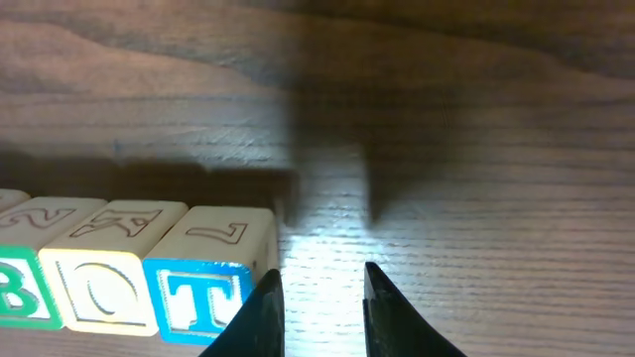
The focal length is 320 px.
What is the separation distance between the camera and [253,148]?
0.335 ft

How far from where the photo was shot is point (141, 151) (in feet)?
0.35

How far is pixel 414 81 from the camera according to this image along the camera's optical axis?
90 millimetres

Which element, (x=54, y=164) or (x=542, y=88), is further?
(x=54, y=164)

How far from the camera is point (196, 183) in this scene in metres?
0.11

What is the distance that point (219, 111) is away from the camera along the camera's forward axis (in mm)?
99

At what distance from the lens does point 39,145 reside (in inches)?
4.31

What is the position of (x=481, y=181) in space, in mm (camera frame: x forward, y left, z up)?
(99, -52, -2)

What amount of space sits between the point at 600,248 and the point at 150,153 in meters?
0.15

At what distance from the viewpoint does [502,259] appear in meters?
0.11

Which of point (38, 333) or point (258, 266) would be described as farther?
point (38, 333)

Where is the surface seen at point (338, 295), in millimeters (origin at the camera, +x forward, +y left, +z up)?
(120, -9, -44)

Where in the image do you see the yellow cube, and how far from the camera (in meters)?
(100, 289), 0.090 meters

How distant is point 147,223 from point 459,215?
98 mm

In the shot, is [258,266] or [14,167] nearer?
[258,266]

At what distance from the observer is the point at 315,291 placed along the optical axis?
121 millimetres

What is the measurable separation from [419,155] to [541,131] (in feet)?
0.11
